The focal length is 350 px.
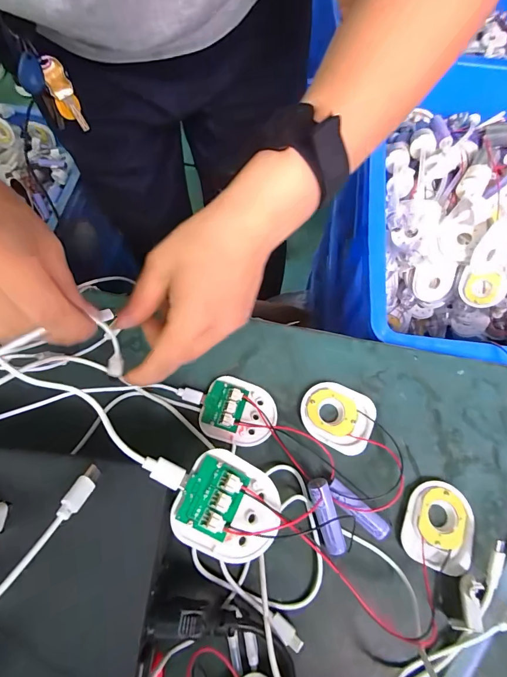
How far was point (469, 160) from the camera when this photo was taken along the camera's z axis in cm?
40.5

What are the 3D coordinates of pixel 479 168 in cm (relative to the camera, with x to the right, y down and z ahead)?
(25.3, -19.0, 39.4)

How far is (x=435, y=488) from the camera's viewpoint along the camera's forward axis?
267mm

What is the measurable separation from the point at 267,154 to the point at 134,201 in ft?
1.23

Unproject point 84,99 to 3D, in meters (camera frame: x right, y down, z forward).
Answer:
(-0.191, -0.269, 0.397)

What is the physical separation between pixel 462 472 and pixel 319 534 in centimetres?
12.5

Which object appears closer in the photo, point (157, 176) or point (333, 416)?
point (333, 416)

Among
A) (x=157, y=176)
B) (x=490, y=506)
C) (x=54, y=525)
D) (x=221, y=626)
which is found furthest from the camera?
(x=157, y=176)

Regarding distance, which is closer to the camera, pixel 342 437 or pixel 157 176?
pixel 342 437

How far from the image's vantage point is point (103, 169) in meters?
0.48

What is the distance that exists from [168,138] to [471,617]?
607mm

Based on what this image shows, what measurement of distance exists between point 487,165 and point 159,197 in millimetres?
443

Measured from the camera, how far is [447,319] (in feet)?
1.75

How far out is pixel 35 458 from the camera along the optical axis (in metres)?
0.19

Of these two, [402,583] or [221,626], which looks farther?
[402,583]

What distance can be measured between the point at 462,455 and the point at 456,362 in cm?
8.0

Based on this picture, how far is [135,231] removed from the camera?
0.55 metres

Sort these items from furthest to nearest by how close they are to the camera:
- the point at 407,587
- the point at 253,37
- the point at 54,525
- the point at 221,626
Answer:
1. the point at 253,37
2. the point at 407,587
3. the point at 221,626
4. the point at 54,525

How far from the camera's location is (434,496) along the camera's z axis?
0.868ft

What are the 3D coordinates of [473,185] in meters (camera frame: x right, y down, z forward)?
(0.242, -0.168, 0.387)

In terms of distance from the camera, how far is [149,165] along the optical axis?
50.8cm

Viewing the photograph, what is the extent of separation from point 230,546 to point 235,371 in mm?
134

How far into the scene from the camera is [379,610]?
0.24 metres
